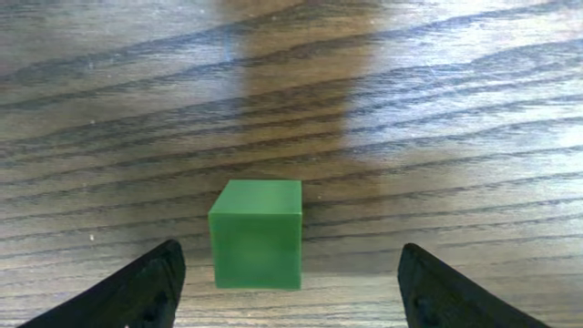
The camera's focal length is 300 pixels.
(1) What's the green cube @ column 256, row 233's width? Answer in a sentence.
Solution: I'd put it at 1.0 inches.
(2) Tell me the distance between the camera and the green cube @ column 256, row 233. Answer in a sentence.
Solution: The depth is 3.3 inches.
